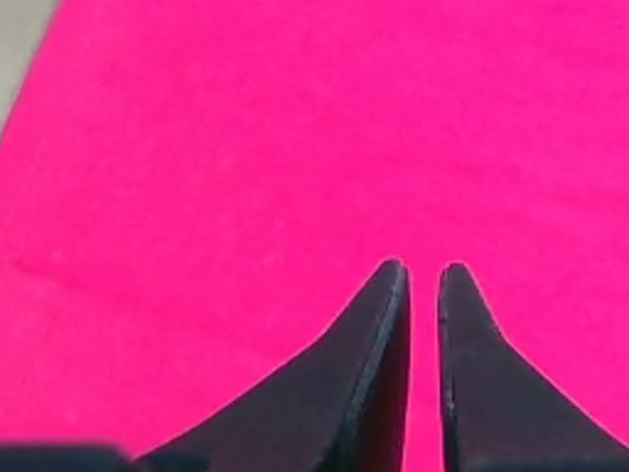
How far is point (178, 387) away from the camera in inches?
14.13

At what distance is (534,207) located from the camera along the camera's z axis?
1.321 feet

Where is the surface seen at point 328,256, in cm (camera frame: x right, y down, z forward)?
(0.6, 0.8, 37.8)

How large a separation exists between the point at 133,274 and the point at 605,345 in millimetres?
195

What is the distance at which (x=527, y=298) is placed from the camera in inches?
15.59

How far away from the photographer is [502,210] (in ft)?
1.31

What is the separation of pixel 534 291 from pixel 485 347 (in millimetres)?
300

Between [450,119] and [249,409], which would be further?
[450,119]

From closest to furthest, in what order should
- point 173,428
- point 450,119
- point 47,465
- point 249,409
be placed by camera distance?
1. point 47,465
2. point 249,409
3. point 173,428
4. point 450,119

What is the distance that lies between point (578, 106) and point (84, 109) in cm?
20.7

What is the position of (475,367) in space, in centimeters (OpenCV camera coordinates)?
(1.7, 1.4, 10.0)

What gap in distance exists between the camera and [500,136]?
0.40m

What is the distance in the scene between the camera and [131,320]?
35.9 cm

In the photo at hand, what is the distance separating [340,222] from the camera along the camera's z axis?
381 millimetres

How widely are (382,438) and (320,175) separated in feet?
0.99

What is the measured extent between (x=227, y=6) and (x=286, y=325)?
0.13m

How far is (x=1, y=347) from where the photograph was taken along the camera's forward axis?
34.8 centimetres

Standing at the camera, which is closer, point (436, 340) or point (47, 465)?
point (47, 465)

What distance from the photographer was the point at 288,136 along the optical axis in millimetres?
380

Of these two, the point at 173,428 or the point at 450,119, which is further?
the point at 450,119

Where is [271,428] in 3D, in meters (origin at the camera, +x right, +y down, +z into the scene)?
(-0.003, 0.017, 0.086)

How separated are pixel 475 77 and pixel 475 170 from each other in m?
0.04

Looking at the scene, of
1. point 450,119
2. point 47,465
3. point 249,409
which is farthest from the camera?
point 450,119
